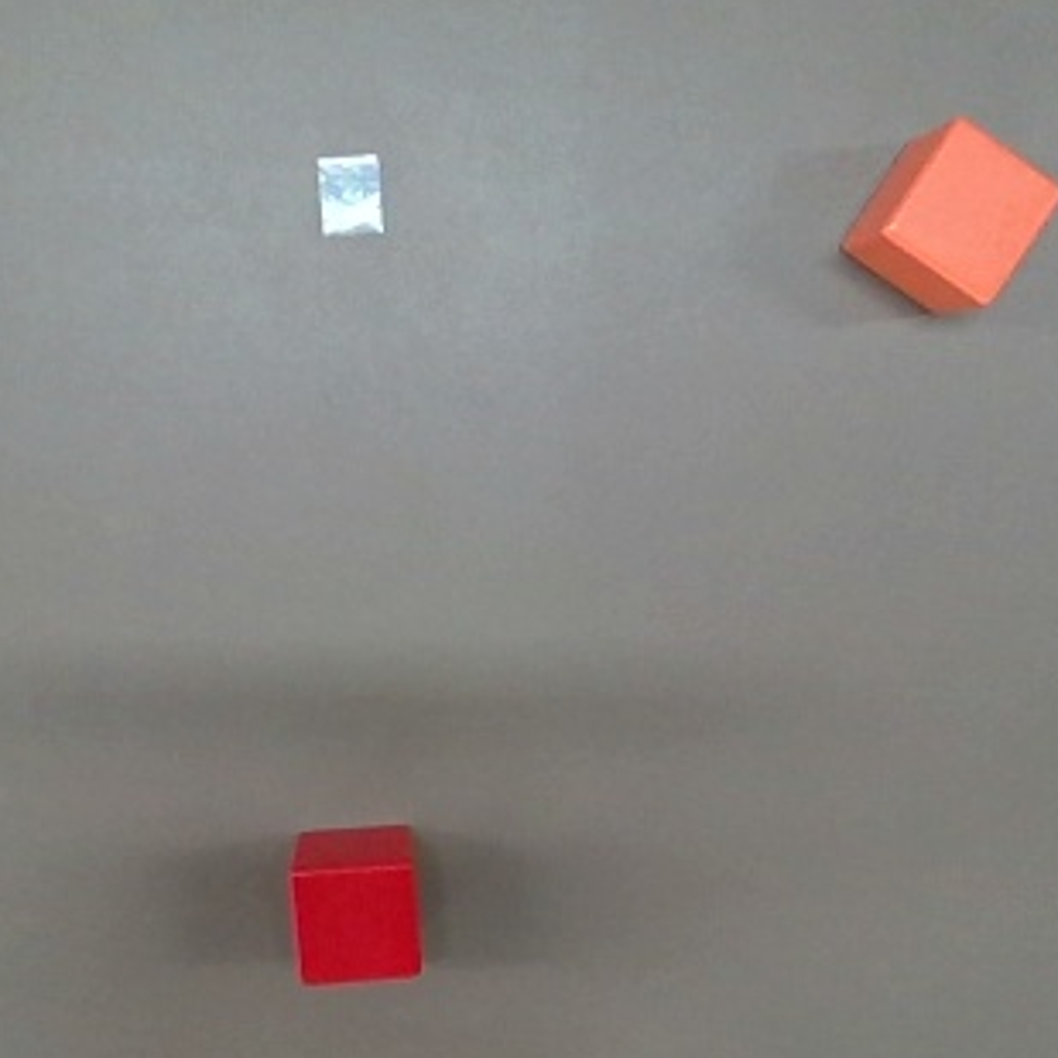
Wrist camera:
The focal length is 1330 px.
**If the robot pushed the red block @ column 354, row 878 sideways toward the orange-red cube @ column 956, row 210, would it push to the right or left, as seen by the camera?**
Right.

**Should a planner that only sees the left half of the picture be able to grasp the red block @ column 354, row 878?**
Yes.

**Would a person facing the camera need to reach to their left to get the orange-red cube @ column 956, row 210?**
Yes.

